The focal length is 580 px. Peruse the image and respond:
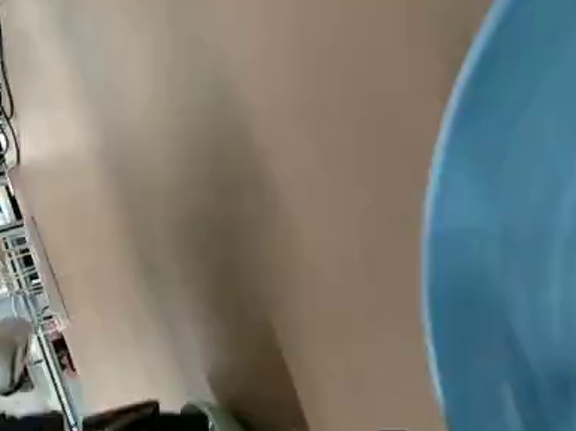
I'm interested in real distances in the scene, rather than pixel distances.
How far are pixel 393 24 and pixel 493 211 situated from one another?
6.2 cm

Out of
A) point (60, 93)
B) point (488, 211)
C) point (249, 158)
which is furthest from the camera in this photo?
point (60, 93)

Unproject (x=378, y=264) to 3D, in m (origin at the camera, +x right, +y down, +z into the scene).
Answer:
(0.029, 0.016, 0.190)

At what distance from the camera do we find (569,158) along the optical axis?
0.365ft

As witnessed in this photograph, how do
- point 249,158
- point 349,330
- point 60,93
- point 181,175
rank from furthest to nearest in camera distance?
point 60,93 > point 181,175 > point 249,158 > point 349,330

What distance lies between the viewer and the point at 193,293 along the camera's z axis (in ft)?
1.205

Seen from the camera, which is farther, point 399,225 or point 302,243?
point 302,243

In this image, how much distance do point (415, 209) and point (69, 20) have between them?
0.375 metres

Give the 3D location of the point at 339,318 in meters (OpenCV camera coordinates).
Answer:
(0.020, 0.040, 0.221)

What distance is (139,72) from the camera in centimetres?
33.9

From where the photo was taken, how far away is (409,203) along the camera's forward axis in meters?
0.170

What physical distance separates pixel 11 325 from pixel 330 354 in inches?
8.68

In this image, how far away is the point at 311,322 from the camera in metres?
0.242

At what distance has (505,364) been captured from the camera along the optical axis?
0.432 feet

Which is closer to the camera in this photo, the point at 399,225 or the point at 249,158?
the point at 399,225

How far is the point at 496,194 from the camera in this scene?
12.0 cm

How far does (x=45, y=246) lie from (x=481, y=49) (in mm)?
1082

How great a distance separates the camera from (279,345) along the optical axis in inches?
10.84

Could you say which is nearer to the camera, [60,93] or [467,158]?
[467,158]

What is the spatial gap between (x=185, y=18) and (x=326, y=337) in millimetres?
155

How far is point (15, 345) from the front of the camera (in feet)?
1.094

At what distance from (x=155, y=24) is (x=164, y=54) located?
0.051 feet

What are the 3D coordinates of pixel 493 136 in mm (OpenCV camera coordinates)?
(40, -15, 115)
